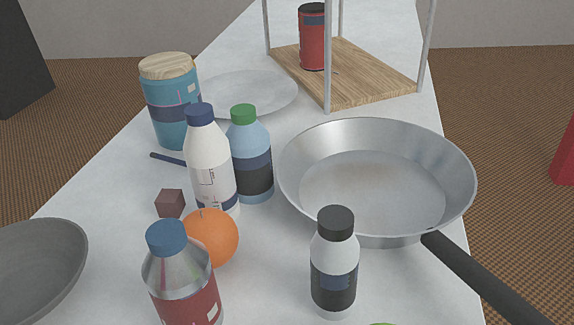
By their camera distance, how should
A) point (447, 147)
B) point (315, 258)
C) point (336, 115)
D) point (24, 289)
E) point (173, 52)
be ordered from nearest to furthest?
point (315, 258), point (24, 289), point (447, 147), point (173, 52), point (336, 115)

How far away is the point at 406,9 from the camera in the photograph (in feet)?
3.811

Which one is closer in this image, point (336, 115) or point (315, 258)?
point (315, 258)

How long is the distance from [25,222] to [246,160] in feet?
0.852

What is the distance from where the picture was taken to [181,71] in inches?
21.19

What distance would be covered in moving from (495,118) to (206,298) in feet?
8.348

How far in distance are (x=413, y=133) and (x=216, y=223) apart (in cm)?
31.3

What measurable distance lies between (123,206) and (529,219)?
179.6cm

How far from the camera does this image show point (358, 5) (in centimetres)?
123.2

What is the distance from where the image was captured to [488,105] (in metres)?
2.559

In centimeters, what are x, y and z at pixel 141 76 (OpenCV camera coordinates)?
(-21.0, -12.3, 55.2)

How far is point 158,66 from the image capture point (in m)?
0.538

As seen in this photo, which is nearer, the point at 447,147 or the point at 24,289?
the point at 24,289

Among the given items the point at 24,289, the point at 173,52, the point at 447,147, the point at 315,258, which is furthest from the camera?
the point at 173,52

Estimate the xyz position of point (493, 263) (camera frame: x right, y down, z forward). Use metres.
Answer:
(0.831, 0.404, 1.543)

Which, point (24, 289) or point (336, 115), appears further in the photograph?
point (336, 115)

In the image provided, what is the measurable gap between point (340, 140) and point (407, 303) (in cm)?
26.5

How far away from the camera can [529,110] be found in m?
2.489

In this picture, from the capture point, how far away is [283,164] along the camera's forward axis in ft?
1.640

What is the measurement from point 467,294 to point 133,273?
0.346 meters

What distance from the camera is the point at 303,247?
1.422ft

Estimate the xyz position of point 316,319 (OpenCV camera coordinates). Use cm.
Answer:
(2.8, 14.8, 36.2)

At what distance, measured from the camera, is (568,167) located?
1.827m
